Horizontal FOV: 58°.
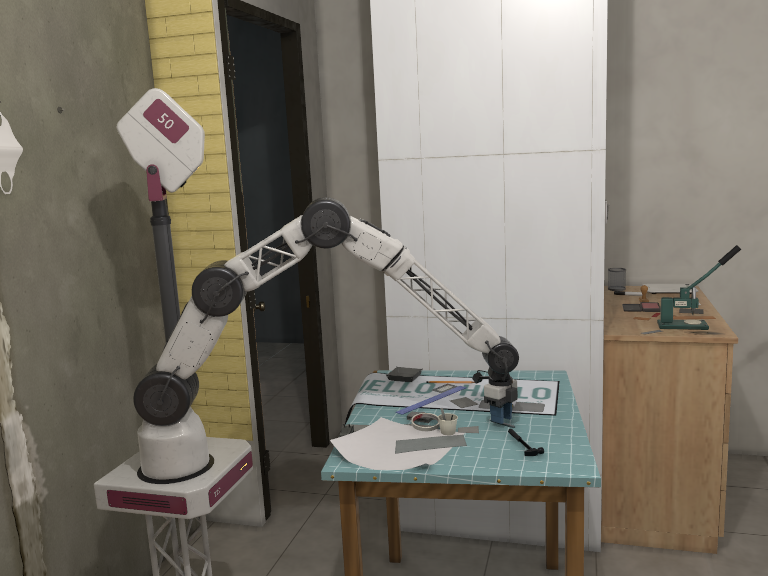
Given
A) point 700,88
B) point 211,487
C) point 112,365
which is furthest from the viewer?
point 700,88

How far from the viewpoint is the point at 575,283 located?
2484 millimetres

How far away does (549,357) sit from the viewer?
2.564m

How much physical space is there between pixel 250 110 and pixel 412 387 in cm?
374.1

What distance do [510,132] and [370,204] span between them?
1.332 m

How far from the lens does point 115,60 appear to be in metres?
2.455

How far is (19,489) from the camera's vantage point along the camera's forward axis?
6.698 feet

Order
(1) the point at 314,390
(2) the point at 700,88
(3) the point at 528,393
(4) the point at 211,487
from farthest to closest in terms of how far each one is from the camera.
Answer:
(1) the point at 314,390 > (2) the point at 700,88 > (3) the point at 528,393 > (4) the point at 211,487

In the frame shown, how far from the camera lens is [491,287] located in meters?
2.570

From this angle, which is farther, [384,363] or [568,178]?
[384,363]

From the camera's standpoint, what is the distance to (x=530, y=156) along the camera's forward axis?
2.436 meters

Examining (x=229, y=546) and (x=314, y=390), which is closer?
(x=229, y=546)

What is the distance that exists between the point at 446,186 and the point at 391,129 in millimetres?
292

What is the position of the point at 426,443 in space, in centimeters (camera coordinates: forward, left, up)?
(193.5, -11.9, -43.4)

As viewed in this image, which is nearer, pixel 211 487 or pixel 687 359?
pixel 211 487

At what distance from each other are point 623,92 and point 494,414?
1.923 meters

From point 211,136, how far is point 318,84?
109.5cm

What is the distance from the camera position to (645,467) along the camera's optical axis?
2.624 metres

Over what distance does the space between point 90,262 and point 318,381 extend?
1583 millimetres

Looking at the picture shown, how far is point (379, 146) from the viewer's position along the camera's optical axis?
2.575m

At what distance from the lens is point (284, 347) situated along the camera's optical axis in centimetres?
569.6

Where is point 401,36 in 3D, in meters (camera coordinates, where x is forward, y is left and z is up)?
(2.472, -0.062, 0.896)

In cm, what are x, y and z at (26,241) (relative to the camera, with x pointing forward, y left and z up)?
(206.7, 106.5, 13.9)
